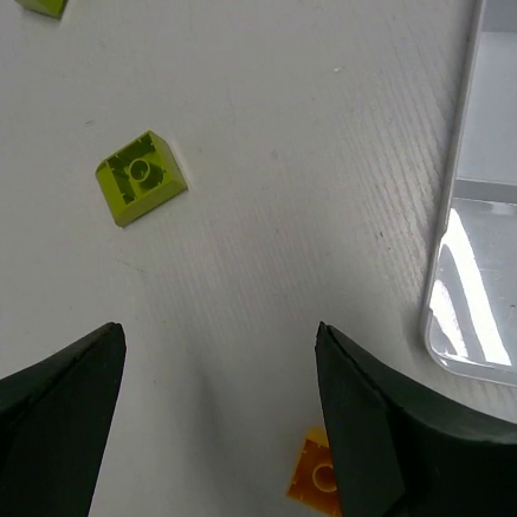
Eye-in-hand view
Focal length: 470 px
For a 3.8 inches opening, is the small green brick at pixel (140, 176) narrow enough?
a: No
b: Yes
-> b: Yes
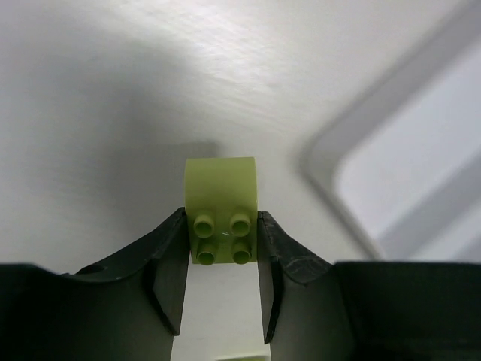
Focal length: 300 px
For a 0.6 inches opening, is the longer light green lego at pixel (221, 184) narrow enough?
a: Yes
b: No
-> b: No
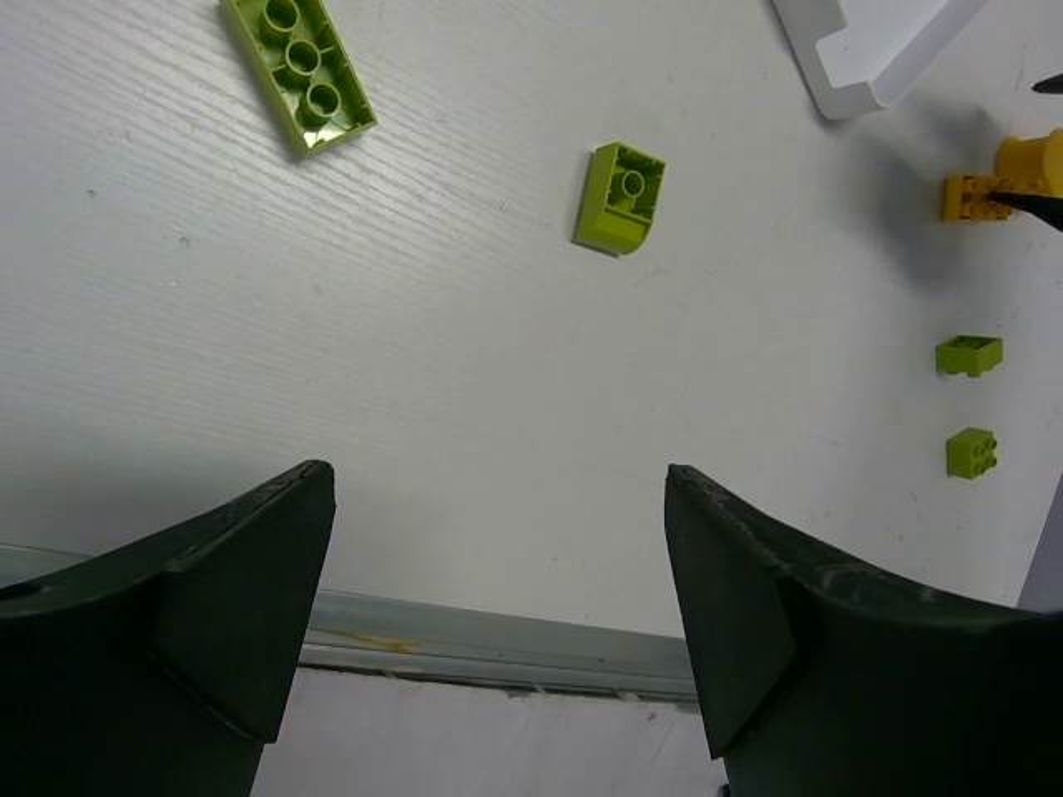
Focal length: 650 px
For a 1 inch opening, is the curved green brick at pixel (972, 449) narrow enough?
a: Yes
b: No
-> b: No
